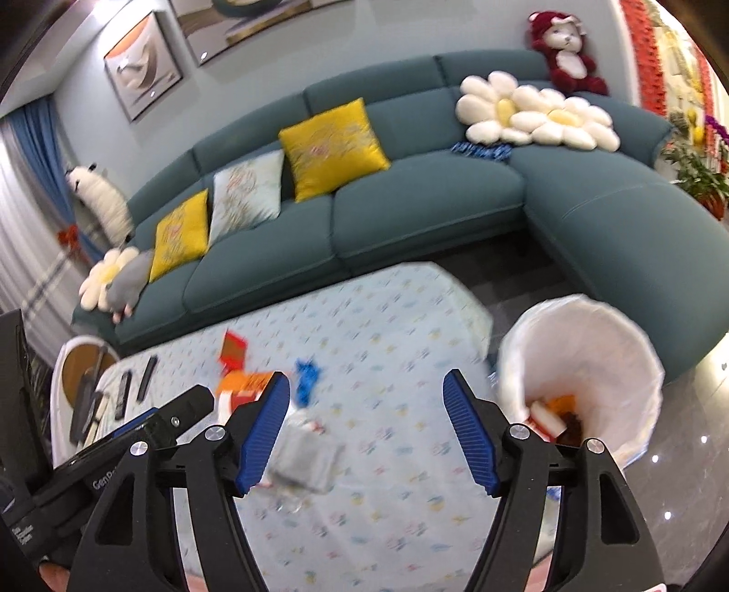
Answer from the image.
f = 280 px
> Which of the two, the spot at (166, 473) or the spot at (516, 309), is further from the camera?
The spot at (516, 309)
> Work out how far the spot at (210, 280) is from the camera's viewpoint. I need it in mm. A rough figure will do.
Approximately 1019mm
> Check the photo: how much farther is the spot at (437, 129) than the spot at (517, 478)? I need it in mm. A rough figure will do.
Approximately 1067mm
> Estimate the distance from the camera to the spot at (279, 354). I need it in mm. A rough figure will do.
Approximately 516mm
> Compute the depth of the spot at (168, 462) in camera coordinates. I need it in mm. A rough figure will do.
Approximately 67mm
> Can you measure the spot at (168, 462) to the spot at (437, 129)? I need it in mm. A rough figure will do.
Approximately 1446mm
